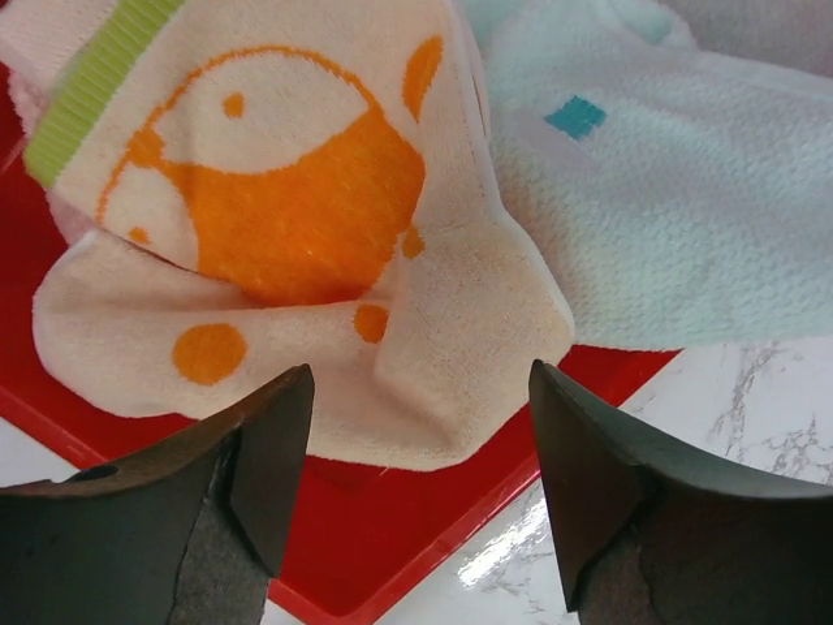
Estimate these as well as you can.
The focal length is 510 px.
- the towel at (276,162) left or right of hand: Left
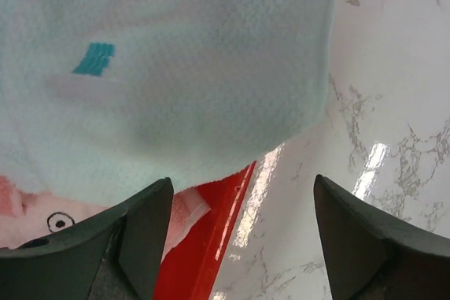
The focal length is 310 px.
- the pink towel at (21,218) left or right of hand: Left
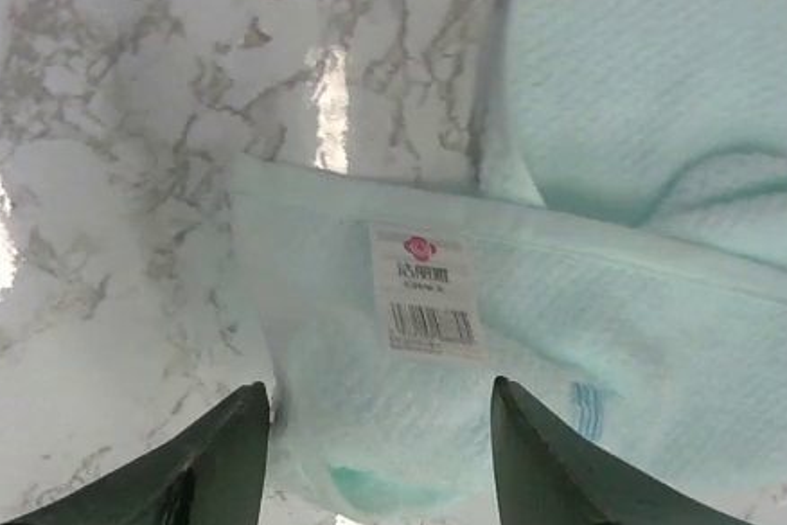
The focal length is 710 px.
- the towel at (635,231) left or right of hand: Right
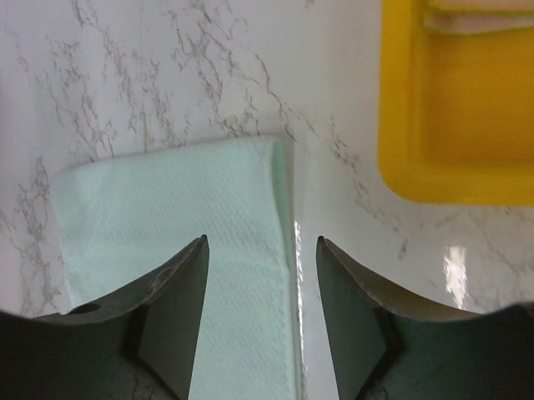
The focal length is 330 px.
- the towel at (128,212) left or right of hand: Left
